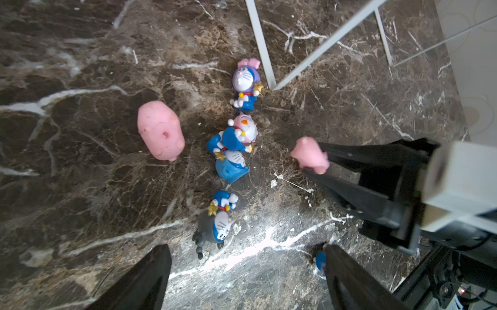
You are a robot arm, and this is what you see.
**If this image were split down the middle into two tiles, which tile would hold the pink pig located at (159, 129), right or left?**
Left.

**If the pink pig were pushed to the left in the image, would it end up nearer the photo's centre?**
No.

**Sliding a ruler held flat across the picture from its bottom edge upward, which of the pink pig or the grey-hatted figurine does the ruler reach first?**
The grey-hatted figurine.

